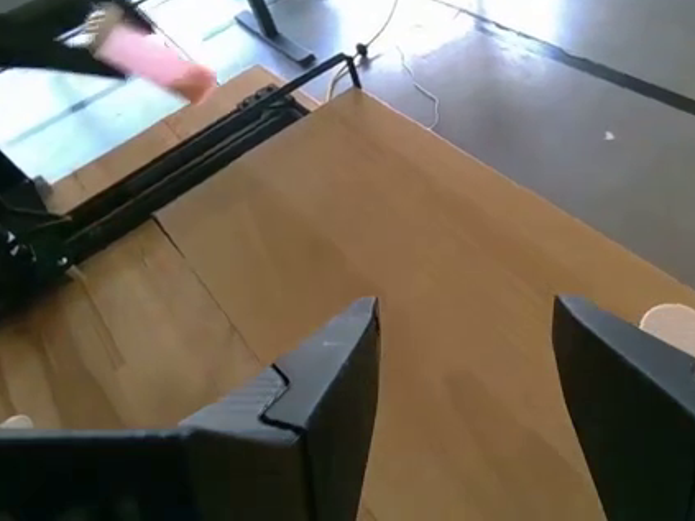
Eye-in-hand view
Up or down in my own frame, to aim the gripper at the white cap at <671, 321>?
Go down.

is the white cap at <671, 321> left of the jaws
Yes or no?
no

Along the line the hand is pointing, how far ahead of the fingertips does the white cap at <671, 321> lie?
Close to 0.088 metres.

